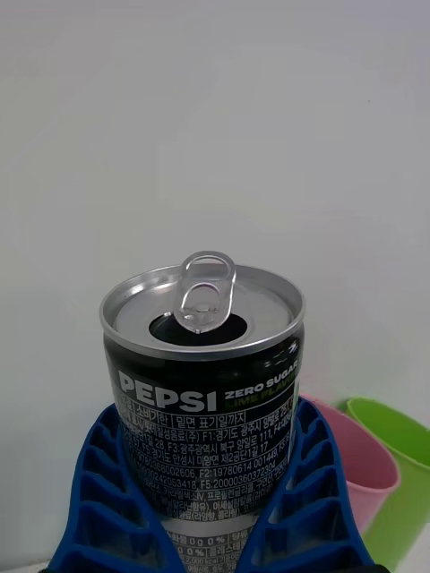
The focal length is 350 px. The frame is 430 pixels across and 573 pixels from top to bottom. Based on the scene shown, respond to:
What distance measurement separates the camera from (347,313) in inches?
18.95

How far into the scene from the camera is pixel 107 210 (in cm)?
29.3

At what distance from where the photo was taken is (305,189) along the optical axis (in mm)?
380

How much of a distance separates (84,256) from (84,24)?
169mm

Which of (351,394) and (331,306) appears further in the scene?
(351,394)

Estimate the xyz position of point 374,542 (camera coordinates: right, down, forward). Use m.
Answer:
(0.212, 0.336, 0.461)

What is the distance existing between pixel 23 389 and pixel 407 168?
0.495 meters

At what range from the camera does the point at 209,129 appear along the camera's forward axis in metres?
0.311

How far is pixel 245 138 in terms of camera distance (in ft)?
1.080

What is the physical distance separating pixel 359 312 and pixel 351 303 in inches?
0.97

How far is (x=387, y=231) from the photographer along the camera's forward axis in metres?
0.461

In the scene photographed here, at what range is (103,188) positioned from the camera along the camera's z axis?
28.6cm

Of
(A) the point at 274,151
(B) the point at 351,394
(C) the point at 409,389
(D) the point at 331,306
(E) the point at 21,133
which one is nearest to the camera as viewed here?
(E) the point at 21,133

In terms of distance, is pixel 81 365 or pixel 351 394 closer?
pixel 81 365

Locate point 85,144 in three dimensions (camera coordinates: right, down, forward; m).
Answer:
(-0.099, -0.111, 0.271)

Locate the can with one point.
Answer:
(204, 394)

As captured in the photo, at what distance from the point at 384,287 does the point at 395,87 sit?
25.3cm

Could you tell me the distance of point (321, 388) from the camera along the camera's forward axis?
513 mm
